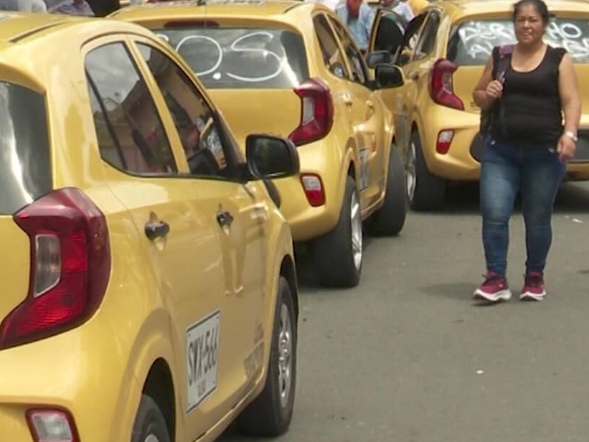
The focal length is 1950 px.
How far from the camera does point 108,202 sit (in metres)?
4.95

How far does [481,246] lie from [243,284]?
272 inches

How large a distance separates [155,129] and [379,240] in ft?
25.0

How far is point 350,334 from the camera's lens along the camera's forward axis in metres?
9.74

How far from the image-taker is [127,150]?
5.41 meters

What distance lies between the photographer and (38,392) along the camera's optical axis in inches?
179

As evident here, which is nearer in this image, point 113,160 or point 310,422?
point 113,160

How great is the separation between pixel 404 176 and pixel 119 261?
344 inches

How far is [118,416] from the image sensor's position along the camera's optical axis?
4.74 meters

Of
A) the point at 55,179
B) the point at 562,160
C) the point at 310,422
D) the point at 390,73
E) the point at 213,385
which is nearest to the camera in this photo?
the point at 55,179

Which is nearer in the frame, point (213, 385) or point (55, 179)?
point (55, 179)

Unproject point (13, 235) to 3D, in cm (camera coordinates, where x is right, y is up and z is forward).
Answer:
(-67, -4, 462)

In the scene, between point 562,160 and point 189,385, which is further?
point 562,160

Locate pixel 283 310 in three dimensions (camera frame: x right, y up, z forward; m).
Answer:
(-0.04, -0.34, 7.31)

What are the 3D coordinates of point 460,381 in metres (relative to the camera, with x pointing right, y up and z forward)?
(0.72, -0.70, 8.52)

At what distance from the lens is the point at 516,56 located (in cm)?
1042

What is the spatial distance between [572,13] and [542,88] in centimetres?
452

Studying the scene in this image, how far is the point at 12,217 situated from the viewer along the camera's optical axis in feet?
15.2

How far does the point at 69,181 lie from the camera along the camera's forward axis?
478 centimetres

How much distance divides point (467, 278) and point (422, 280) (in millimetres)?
279

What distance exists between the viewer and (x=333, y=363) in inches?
353

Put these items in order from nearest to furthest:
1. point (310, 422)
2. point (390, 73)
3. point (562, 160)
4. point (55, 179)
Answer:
point (55, 179) < point (310, 422) < point (562, 160) < point (390, 73)

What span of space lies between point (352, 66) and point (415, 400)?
4.47 m
